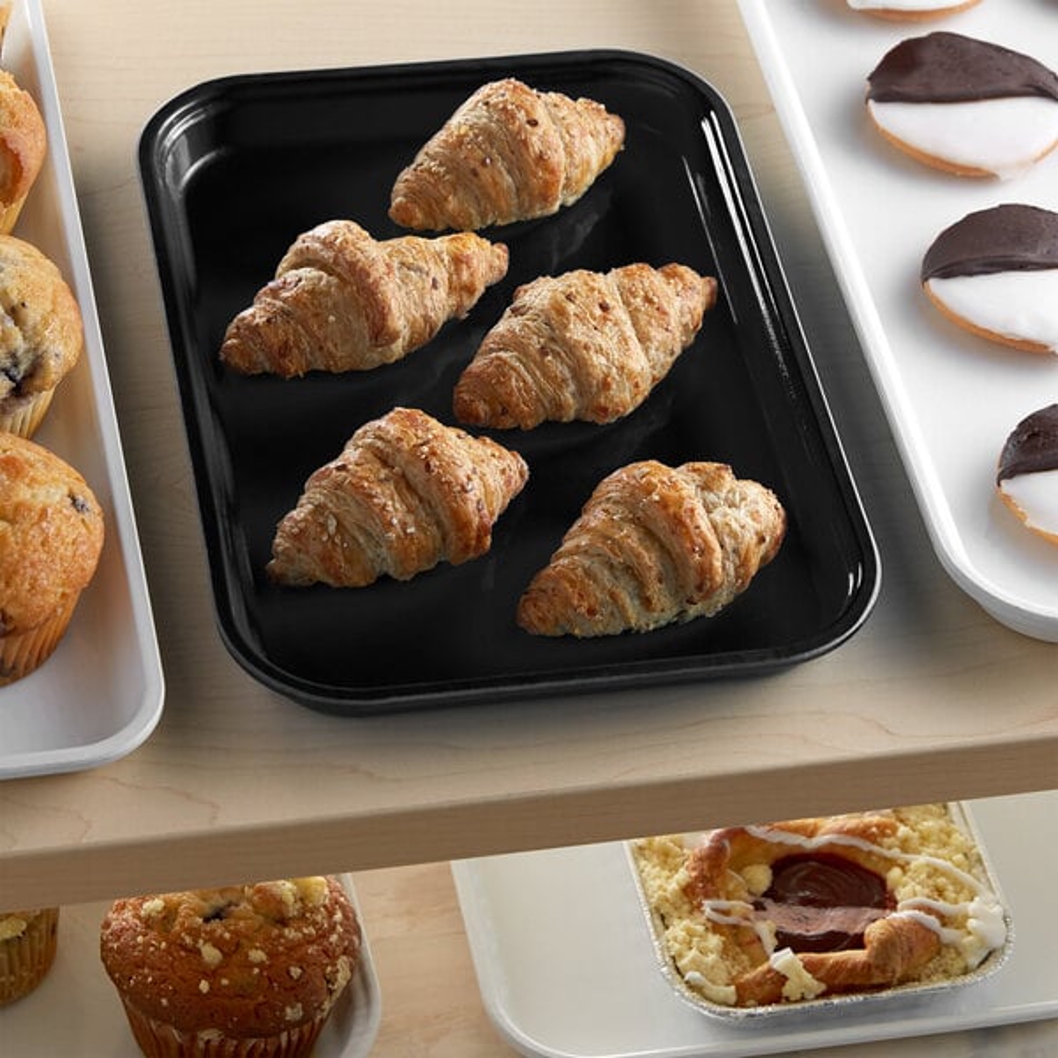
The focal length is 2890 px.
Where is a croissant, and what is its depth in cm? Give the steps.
Position in the image: (358, 298)
Edges: (221, 348), (506, 253)
Size in pixels = sqrt((506 - 221)^2 + (348 - 253)^2) = 300 px
Actual size ≈ 10.9 cm
Depth = focal length * actual size / size in pixels = 2890 * 10.9 / 300 = 105.0 cm
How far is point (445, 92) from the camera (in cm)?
112.8
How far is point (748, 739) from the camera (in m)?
0.953
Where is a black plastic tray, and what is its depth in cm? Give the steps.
Position in the image: (293, 427)
Edges: (140, 157), (859, 623)
Size in pixels = sqrt((859 - 140)^2 + (623 - 157)^2) = 857 px
Actual size ≈ 30.9 cm
Depth = focal length * actual size / size in pixels = 2890 * 30.9 / 857 = 104.2 cm
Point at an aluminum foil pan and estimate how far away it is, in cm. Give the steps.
Position in the image: (845, 997)
Edges: (662, 972), (1011, 926)
Size in pixels = sqrt((1011 - 662)^2 + (972 - 926)^2) = 352 px
Actual size ≈ 14.3 cm
Depth = focal length * actual size / size in pixels = 2890 * 14.3 / 352 = 117.4 cm
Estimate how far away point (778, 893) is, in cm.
119.8
